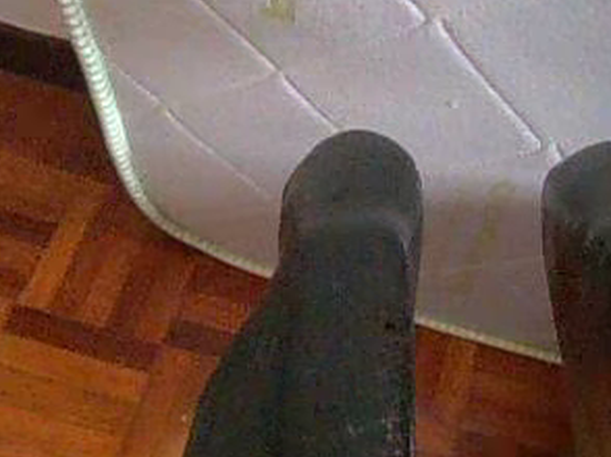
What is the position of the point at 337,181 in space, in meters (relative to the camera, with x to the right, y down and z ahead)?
(0.004, -0.005, 0.093)

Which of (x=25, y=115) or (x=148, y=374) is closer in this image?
(x=148, y=374)

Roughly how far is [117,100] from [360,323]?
0.51m

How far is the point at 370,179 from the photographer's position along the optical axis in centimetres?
9.4

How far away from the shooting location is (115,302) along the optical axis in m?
0.74

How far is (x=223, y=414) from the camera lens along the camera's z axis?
0.218ft

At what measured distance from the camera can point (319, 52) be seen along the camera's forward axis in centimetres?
44.2

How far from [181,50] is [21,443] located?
0.36m

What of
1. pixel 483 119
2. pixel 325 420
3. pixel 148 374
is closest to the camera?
pixel 325 420

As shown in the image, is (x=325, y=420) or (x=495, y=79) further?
(x=495, y=79)

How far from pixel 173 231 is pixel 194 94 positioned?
0.753ft

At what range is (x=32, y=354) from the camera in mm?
719

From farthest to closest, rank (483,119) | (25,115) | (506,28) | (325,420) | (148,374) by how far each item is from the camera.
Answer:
(25,115), (148,374), (483,119), (506,28), (325,420)

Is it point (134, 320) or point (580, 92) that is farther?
point (134, 320)

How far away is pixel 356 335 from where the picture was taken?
0.221 feet

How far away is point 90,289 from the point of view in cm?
74.3

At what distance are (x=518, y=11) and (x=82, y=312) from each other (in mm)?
487

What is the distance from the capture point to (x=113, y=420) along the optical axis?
2.284ft

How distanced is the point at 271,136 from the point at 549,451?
13.89 inches

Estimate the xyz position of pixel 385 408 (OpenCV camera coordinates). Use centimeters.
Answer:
(0.6, 1.3, 6.3)

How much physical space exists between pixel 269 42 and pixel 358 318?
39.2 cm

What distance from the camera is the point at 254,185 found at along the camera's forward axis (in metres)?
0.60

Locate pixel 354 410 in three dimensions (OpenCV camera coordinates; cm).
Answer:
(0.4, 1.3, 6.2)
